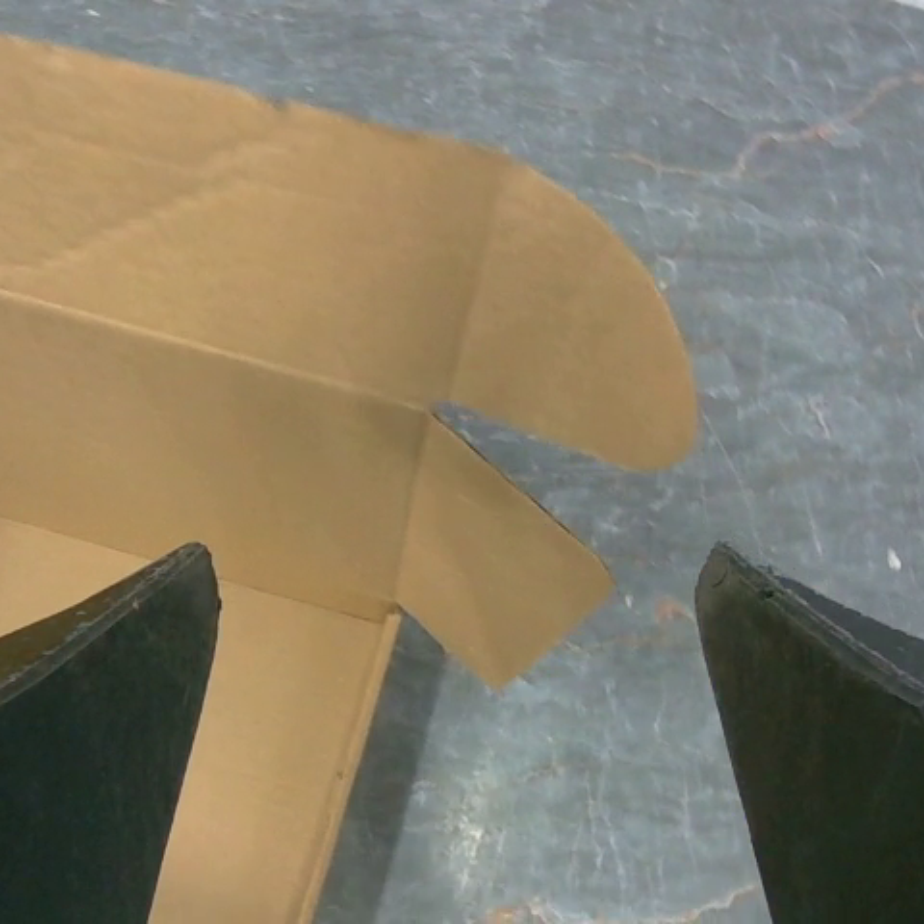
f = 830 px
L/R offset to the cardboard near <104, 293> from the tips? (in inches) Return JSON. Count right as positive.
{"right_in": -2.9}
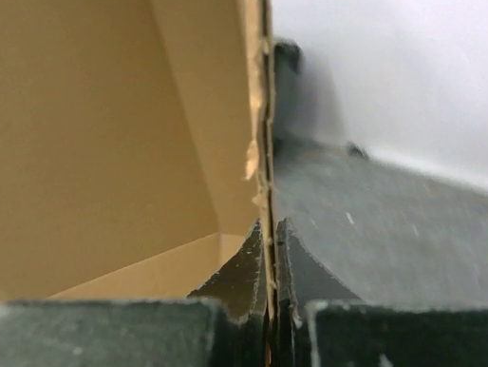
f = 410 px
L/R offset to the cardboard near <75, 83> from the tips? (in inches) Return JSON. Positive means right.
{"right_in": -5.1}
